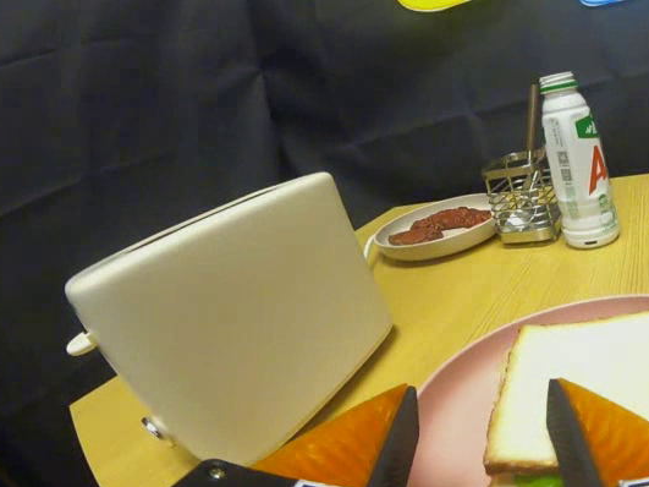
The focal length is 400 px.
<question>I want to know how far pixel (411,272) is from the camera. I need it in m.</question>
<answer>0.491</answer>
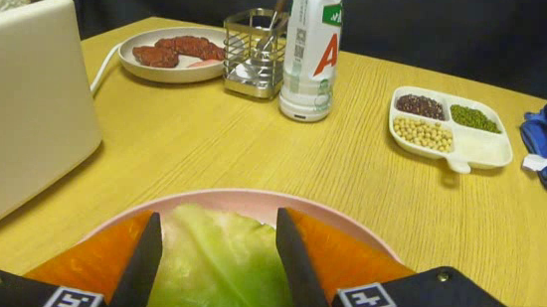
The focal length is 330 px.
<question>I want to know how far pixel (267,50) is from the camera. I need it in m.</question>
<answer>0.383</answer>
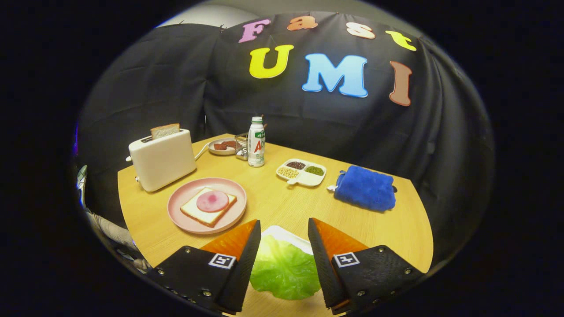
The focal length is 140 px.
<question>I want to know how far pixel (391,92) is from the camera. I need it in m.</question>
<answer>0.433</answer>
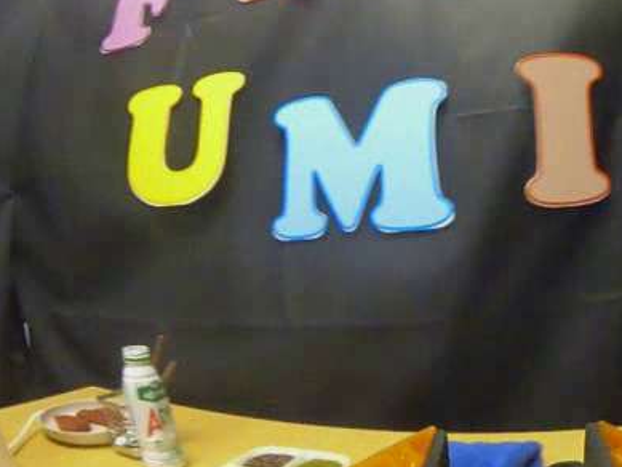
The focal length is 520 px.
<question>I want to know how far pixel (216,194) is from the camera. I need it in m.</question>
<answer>0.796</answer>
